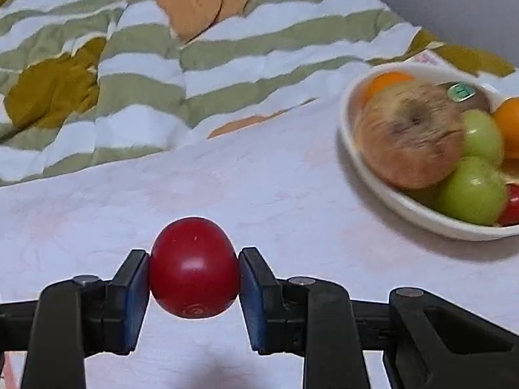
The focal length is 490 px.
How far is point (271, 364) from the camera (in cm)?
25.6
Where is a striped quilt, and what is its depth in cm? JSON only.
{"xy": [67, 60], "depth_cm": 78.3}
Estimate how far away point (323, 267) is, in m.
0.303
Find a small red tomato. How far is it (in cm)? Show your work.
Location: (195, 278)
Endpoints: (194, 217), (194, 318)
Apparent size = 318 - 217 = 101 px
Physical size ≈ 3.2 cm
Distance from the camera = focal length × physical size / apparent size = 490 × 3.2 / 101 = 15.5 cm
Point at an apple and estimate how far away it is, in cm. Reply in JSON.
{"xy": [474, 195], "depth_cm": 28.8}
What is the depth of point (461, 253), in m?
0.309
